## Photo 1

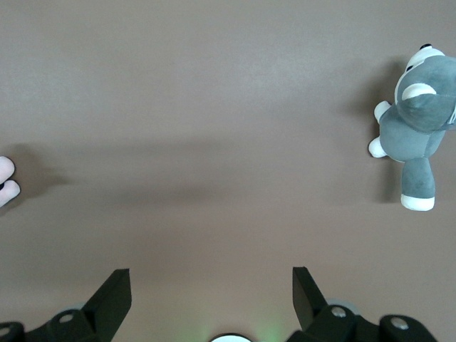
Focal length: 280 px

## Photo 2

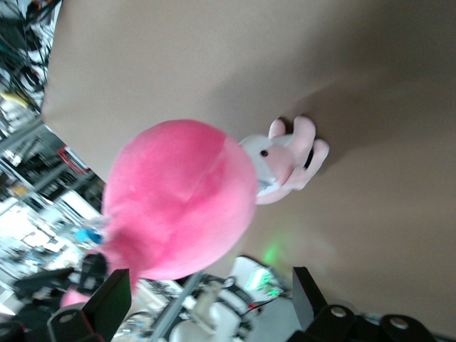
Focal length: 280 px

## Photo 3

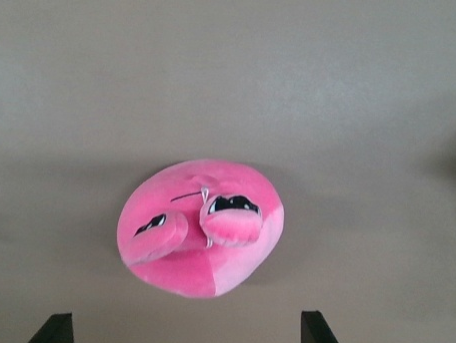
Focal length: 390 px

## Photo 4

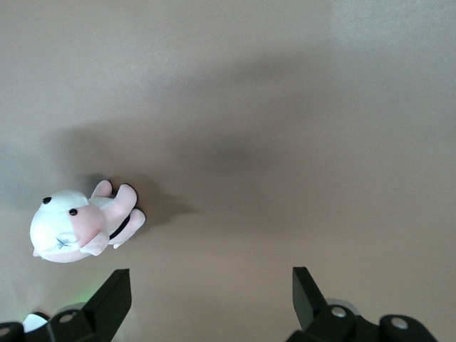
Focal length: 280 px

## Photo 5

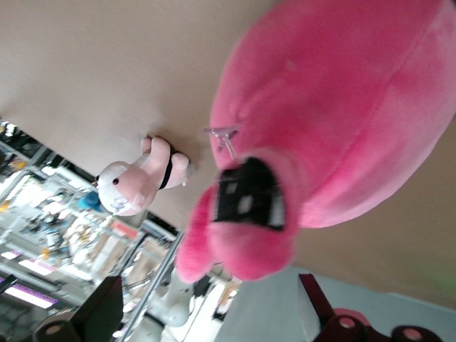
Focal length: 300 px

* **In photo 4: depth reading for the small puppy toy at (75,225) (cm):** 40.9
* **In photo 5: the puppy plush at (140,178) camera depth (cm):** 58.2
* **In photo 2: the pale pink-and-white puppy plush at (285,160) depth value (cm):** 41.6
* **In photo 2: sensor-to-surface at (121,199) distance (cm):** 30.2
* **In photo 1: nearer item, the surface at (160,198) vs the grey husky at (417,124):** grey husky at (417,124)
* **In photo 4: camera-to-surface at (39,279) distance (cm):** 82.4
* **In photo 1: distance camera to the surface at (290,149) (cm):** 57.3
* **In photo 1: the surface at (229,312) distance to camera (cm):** 67.1
